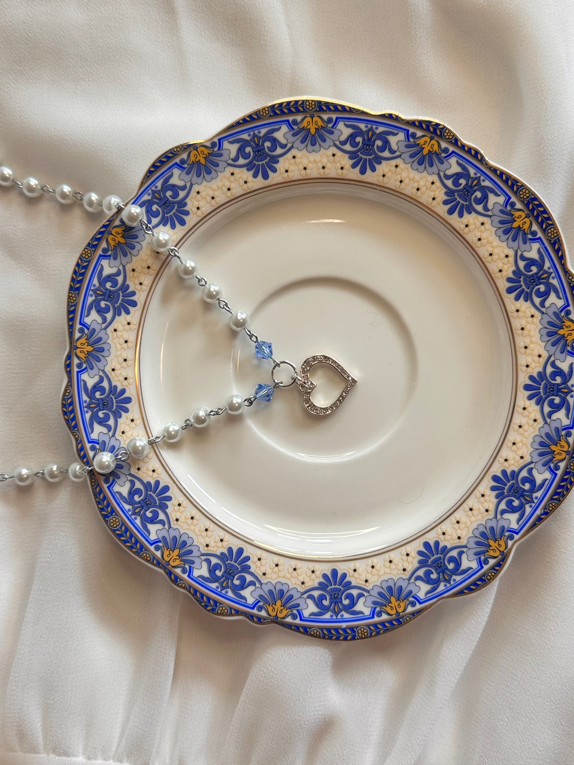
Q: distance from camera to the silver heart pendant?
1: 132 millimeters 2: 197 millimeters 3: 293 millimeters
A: 2
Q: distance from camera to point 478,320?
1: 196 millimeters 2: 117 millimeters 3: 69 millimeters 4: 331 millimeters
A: 1
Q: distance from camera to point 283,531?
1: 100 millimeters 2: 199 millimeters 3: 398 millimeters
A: 2
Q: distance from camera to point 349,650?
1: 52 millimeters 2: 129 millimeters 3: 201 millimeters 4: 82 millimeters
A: 3
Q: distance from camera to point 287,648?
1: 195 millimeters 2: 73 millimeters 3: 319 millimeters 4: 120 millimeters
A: 1
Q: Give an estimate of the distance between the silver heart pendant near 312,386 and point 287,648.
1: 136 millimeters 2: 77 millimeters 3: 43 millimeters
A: 2
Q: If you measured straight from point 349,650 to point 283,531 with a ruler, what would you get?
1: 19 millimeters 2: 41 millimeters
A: 2
